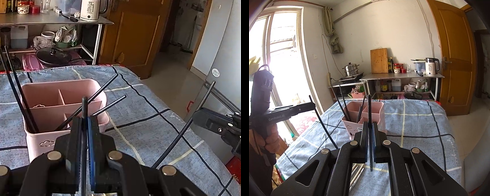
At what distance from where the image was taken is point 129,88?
60.6cm

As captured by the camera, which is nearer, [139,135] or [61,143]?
[61,143]

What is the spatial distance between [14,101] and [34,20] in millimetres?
886

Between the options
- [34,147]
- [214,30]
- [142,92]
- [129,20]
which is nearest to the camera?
[34,147]

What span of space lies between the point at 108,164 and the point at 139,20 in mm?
1697

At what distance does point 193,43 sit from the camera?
3.73 m

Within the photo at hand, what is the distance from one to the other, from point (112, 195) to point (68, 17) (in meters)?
1.22

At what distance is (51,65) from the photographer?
1214mm

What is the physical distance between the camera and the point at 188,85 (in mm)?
2404

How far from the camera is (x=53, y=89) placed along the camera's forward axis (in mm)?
308

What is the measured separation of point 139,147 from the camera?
406 millimetres

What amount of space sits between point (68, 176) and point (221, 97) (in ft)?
3.60

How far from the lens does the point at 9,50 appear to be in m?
1.21

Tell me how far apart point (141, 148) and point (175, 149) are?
10.1 centimetres

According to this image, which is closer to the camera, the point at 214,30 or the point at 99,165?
the point at 99,165

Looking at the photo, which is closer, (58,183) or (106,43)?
(58,183)

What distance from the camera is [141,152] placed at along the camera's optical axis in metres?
0.39

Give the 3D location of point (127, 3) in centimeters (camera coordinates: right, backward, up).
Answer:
(9.2, -138.6, 82.0)

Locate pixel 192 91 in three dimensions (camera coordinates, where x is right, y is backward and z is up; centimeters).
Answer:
(100.6, -228.7, 5.8)

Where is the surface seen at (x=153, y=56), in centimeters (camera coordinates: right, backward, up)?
(41.0, -203.2, 47.5)

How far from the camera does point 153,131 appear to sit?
1.529ft

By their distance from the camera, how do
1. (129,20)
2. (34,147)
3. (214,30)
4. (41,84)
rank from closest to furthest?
1. (34,147)
2. (41,84)
3. (129,20)
4. (214,30)

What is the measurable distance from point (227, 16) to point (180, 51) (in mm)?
1646
